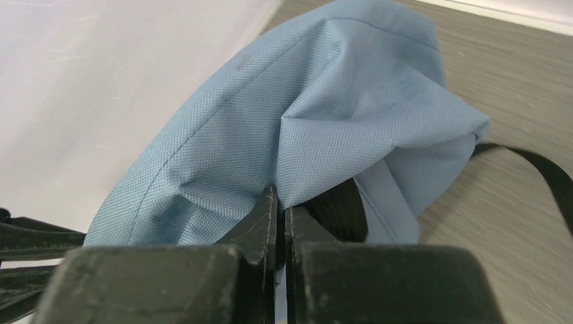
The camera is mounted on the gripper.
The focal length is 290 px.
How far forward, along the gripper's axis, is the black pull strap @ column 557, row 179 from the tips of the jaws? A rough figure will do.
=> approximately 134 mm
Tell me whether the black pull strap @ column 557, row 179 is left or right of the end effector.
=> right
